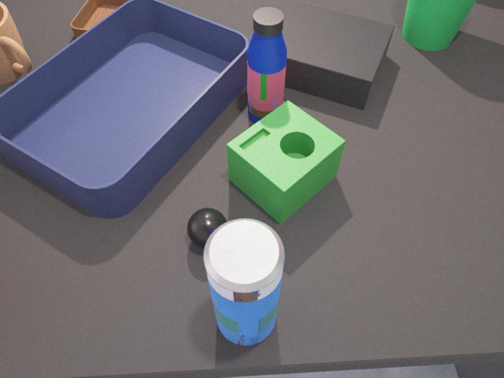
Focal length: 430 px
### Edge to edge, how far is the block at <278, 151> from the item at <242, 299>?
8 cm.

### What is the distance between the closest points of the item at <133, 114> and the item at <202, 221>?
7 cm.

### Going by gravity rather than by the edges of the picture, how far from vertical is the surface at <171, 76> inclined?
90°.

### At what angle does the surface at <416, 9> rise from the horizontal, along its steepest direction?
83°.

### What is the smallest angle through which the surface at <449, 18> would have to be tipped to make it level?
83°.

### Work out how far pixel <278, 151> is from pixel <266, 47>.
11 cm.

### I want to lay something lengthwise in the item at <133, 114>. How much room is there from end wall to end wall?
27 cm.

